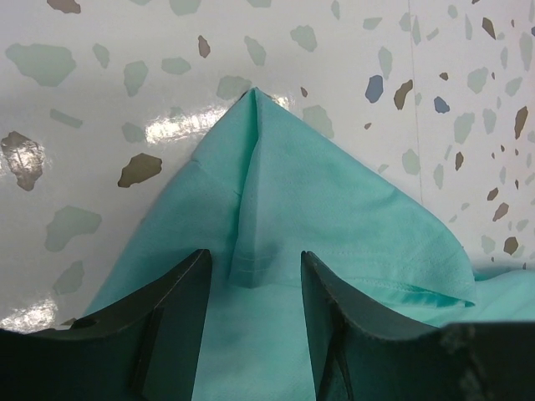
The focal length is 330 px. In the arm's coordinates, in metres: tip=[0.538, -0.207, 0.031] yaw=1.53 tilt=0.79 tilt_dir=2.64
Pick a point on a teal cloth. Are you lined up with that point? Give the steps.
Teal cloth: pixel (266, 192)
Going straight down, the gripper lands at: (248, 251)
Gap right in the picture ≈ 0.009 m
Gap up in the picture ≈ 0.028 m
Picture right, in the arm's axes = (cos(yaw), sin(yaw)) = (cos(1.53), sin(1.53)) = (0.041, 0.999)
Picture up, in the arm's axes = (-sin(yaw), cos(yaw)) = (-0.999, 0.041)
Move = gap right × picture right + gap up × picture up = 0.009 × (0.041, 0.999) + 0.028 × (-0.999, 0.041) = (-0.028, 0.010) m
New position = tip + move = (0.538, -0.207) + (-0.028, 0.010) = (0.510, -0.197) m
Length of the move = √((-0.028)² + 0.010²) = 0.030 m
Lined up (within 0.02 m)? 0.030 ≥ 0.02, so no
